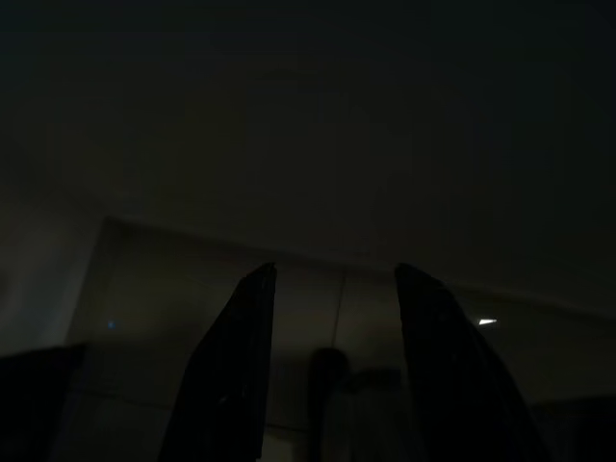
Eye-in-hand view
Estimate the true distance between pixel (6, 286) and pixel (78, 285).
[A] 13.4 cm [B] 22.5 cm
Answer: A
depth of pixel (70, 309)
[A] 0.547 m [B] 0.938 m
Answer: A
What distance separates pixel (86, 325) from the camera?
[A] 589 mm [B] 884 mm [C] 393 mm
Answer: A
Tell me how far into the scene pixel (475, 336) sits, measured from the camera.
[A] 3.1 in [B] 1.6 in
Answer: A
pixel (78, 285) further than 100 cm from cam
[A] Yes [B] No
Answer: B
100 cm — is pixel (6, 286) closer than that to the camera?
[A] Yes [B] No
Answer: A
